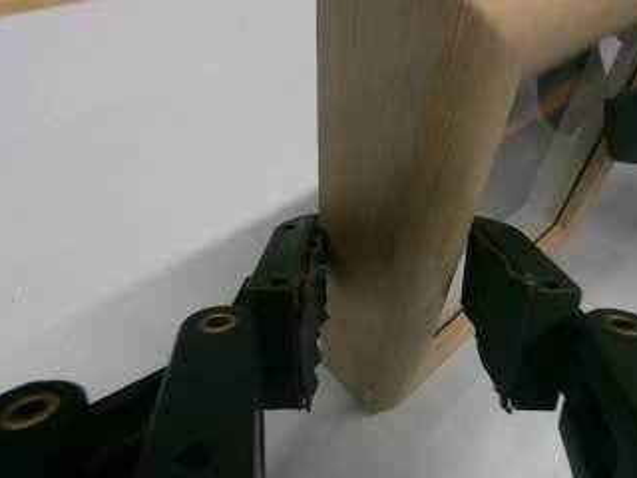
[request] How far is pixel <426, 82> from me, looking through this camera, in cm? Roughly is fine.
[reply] 6 centimetres
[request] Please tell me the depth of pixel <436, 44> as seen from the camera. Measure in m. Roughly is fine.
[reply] 0.06 metres
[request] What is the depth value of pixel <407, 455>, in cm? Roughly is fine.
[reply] 13 centimetres
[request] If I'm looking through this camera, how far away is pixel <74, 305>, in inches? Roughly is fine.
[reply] 6 inches
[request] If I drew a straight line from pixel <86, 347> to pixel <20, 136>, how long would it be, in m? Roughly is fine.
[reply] 0.12 metres
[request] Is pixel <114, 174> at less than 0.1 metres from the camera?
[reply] no
